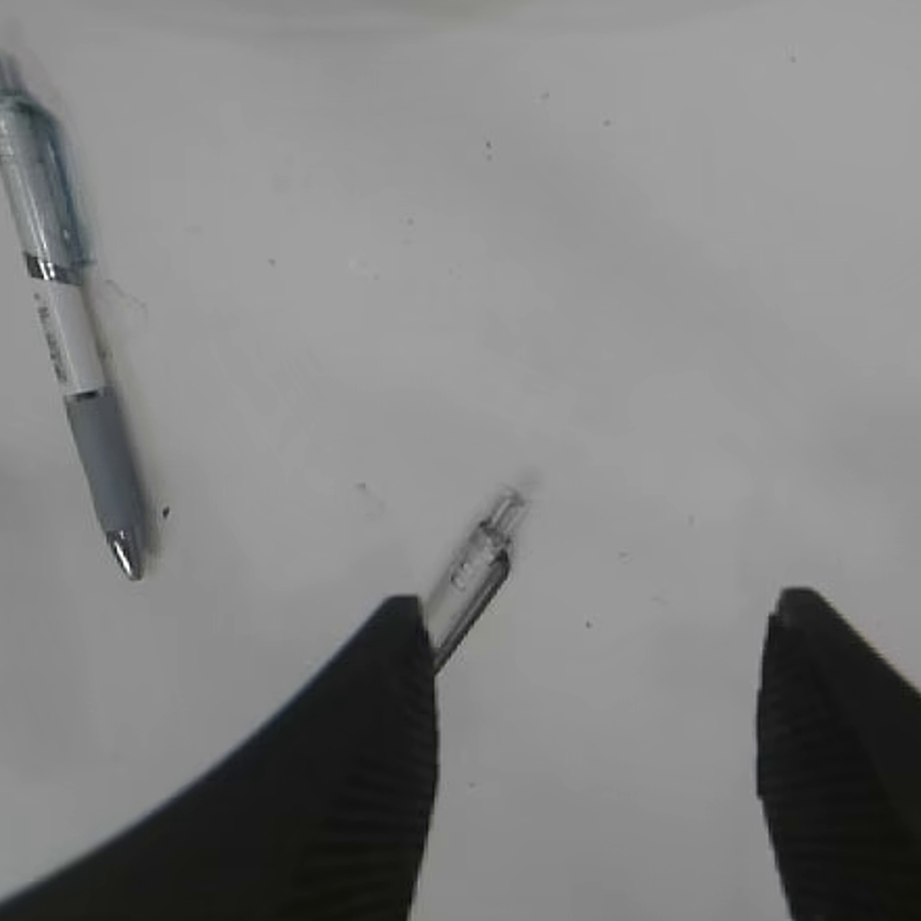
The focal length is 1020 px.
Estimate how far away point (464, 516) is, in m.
0.31
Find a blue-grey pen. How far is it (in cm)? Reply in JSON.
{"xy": [21, 128], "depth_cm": 27.9}
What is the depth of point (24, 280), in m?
0.29
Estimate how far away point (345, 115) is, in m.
0.29
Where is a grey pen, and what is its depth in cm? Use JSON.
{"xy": [477, 573], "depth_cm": 30.2}
